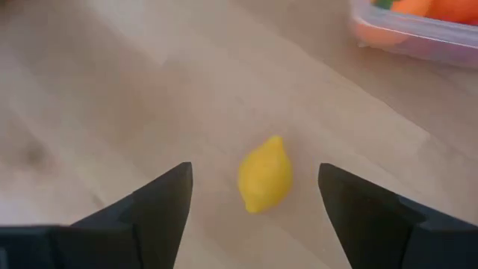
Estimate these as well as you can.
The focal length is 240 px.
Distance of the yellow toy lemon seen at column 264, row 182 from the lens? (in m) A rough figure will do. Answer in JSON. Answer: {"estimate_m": 0.18}
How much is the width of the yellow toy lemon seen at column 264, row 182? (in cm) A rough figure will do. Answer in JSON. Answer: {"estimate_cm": 4}
